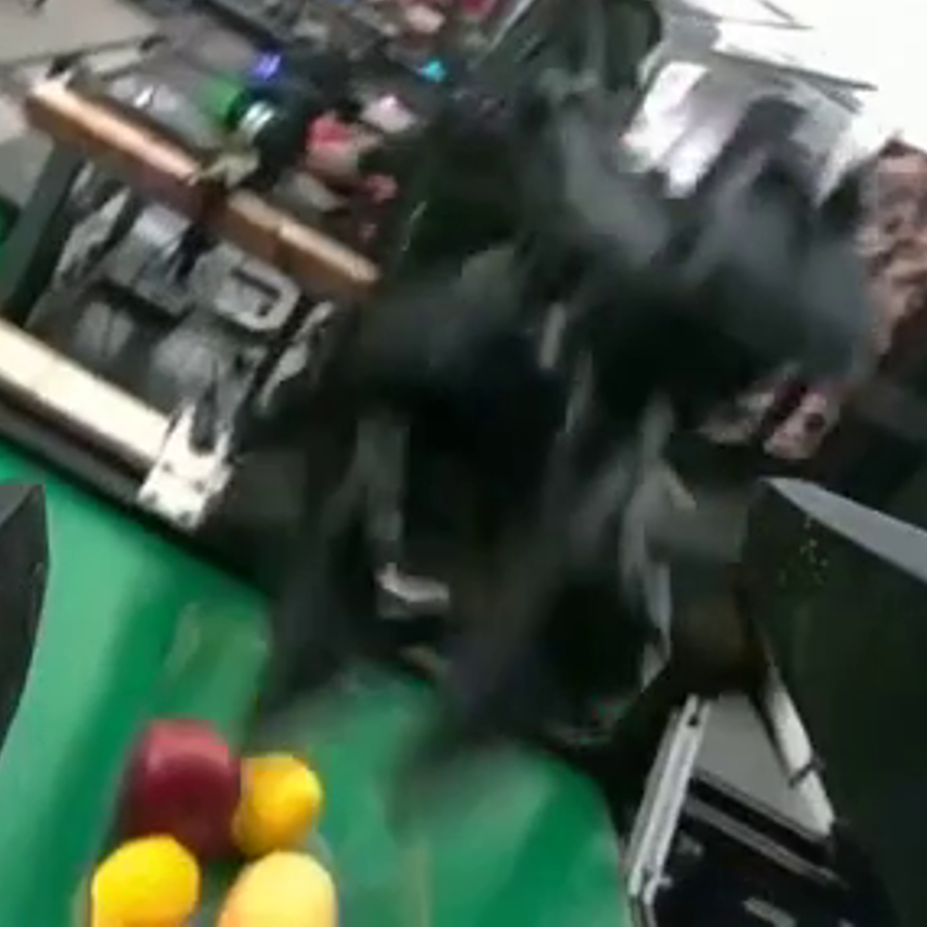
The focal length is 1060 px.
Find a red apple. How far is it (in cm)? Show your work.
Position in the image: (180, 795)
Opposite edges: (128, 771), (239, 797)
Size in the image = √((239 - 128)² + (797 - 771)²) = 114 px
Physical size ≈ 6.0 cm
Depth = focal length × physical size / size in the image = 1060 × 6.0 / 114 = 55.8 cm
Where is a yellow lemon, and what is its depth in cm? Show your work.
Position in the image: (144, 860)
Opposite edges: (92, 881), (200, 881)
Size in the image = 200 - 92 = 108 px
Physical size ≈ 5.1 cm
Depth = focal length × physical size / size in the image = 1060 × 5.1 / 108 = 50.1 cm
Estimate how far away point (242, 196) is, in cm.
186.5
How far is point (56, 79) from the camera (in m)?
1.89
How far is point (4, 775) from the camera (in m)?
0.56
